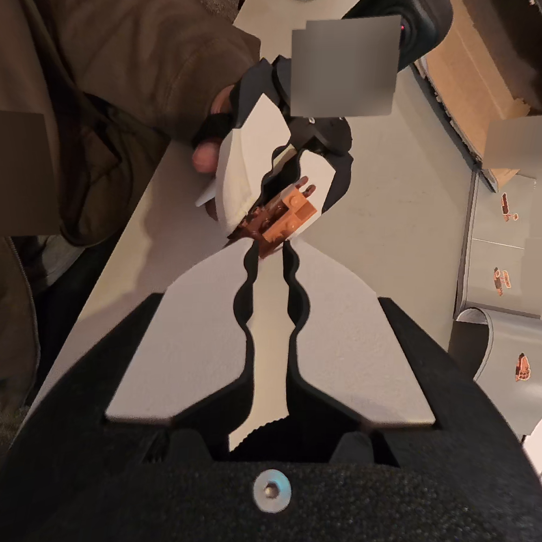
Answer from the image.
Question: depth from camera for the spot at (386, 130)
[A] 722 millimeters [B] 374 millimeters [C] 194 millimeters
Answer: B

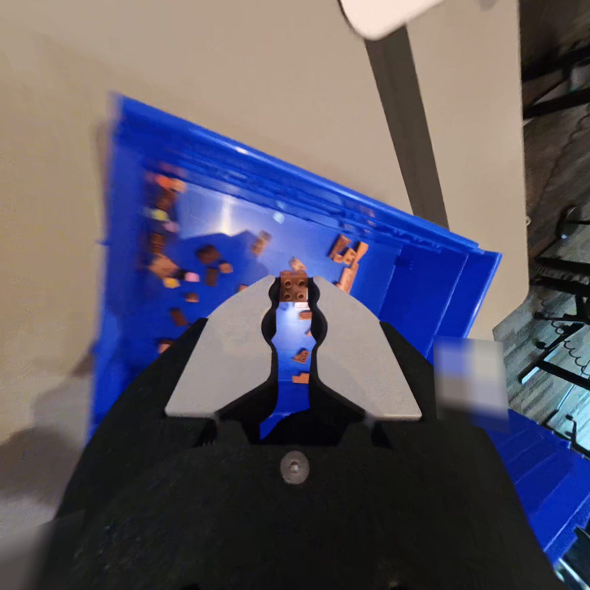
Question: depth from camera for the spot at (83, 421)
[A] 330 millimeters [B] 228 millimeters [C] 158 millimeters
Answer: B

